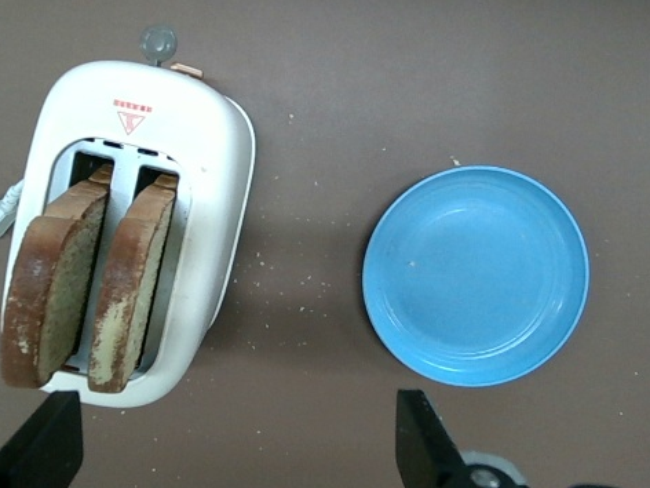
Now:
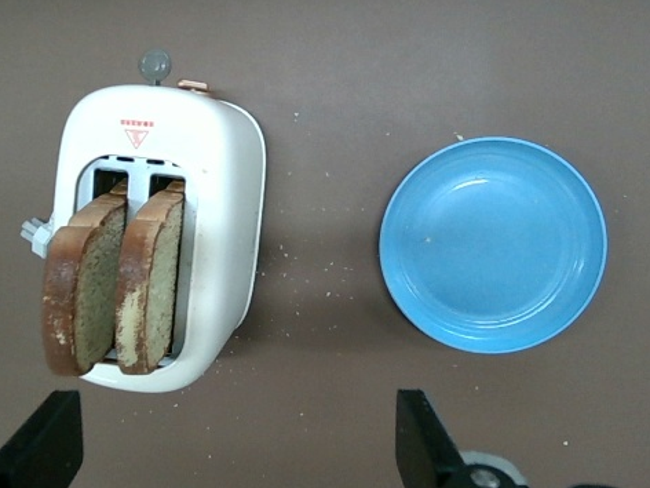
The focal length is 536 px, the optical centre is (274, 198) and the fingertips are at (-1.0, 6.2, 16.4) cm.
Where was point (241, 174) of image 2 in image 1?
[237, 176]
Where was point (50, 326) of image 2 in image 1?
[12, 331]
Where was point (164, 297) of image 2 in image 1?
[144, 305]
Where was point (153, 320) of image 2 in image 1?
[132, 333]
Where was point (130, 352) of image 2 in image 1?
[104, 369]
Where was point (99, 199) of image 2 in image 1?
[79, 186]
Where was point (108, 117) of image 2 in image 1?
[99, 95]
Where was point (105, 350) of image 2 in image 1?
[65, 357]
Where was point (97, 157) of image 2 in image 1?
[80, 139]
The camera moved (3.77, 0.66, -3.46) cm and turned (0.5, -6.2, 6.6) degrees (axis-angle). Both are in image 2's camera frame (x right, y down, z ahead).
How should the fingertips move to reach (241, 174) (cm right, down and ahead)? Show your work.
Match in image 1: (237, 176)
Lens distortion: small
With the camera's turn undone = (237, 176) rotated by (-0.5, 6.2, -6.6) degrees = (293, 182)
Disparity in x = 293 - 241 = 52 px
Pixels from centre = 293 - 274 = 19 px
Depth = (focal length * move right - pixels from centre * move ahead) / disparity = (536 * 3.77 - 19 * (-3.46)) / 52 = (2020.72 - (-65.74)) / 52 = 2086.46 / 52 = 40.1 cm
Right of the camera = (x - centre x) * depth / focal length = (241 - 274) * 40.1 / 536 = -2.5 cm
Down from the camera = (y - centre y) * depth / focal length = (174 - 198) * 40.1 / 536 = -1.8 cm
Offset = (right, down, depth) - fingertips = (-2.5, -1.8, 40.1) - (-1.0, 6.2, 16.4) = (-1.5, -8.0, 23.7) cm
Is that point where the fingertips would close? no
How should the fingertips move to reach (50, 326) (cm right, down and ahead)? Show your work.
Match in image 1: (12, 331)
Lens distortion: small
With the camera's turn undone = (12, 331) rotated by (-0.5, 6.2, -6.6) degrees = (96, 355)
Disparity in x = 96 - 50 = 46 px
Pixels from centre = 96 - 274 = -178 px
Depth = (focal length * move right - pixels from centre * move ahead) / disparity = (536 * 3.77 - (-178) * (-3.46)) / 46 = (2020.72 - 615.88) / 46 = 1404.84 / 46 = 30.5 cm
Right of the camera = (x - centre x) * depth / focal length = (50 - 274) * 30.5 / 536 = -12.7 cm
Down from the camera = (y - centre y) * depth / focal length = (326 - 198) * 30.5 / 536 = 7.3 cm
Offset = (right, down, depth) - fingertips = (-12.7, 7.3, 30.5) - (-1.0, 6.2, 16.4) = (-11.7, 1.1, 14.1) cm
Is that point where the fingertips would close? no
